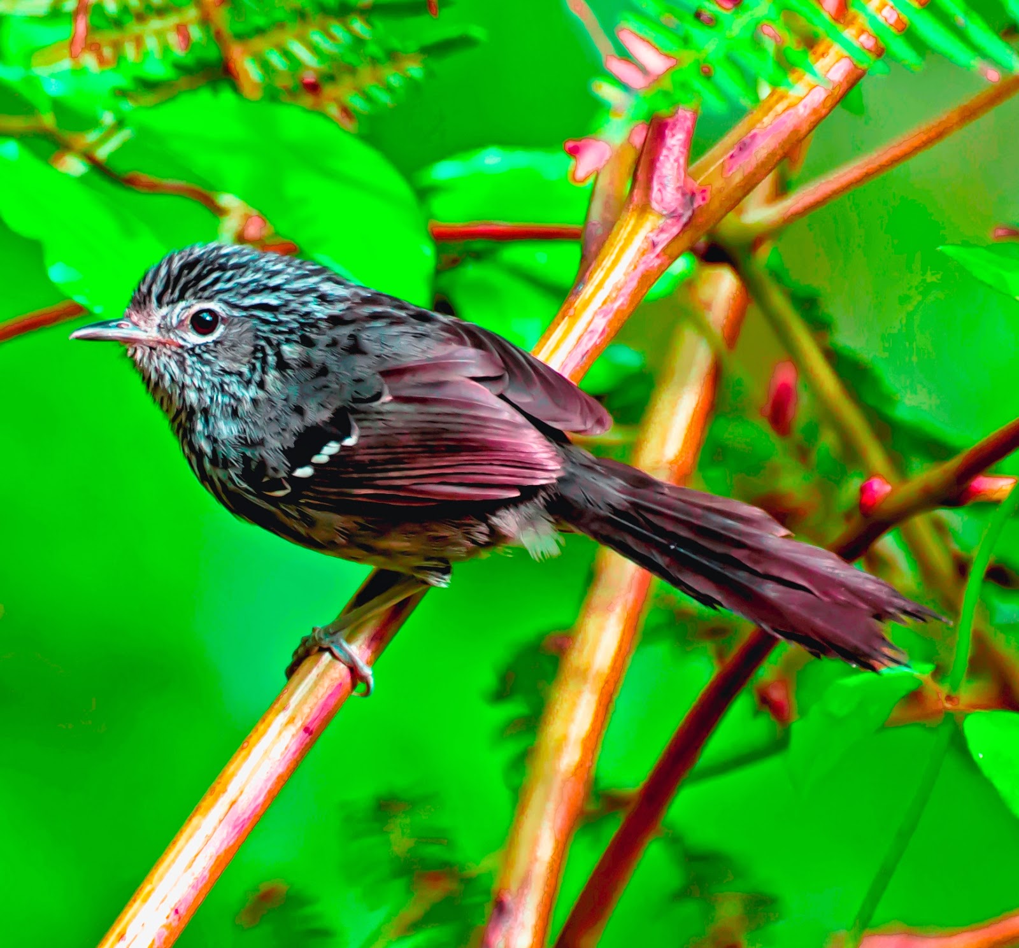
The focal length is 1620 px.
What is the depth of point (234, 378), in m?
0.230
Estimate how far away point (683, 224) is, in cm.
20.3
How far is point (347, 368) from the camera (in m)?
0.221
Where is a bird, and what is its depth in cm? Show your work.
Position in the image: (444, 451)
Edge pixels: (96, 323), (933, 616)
Span in pixels = sqrt((933 - 96)^2 + (616 - 323)^2) = 887 px
Physical span ≈ 11.9 cm
Depth = focal length * physical span / span in pixels = 1620 * 11.9 / 887 = 21.7 cm
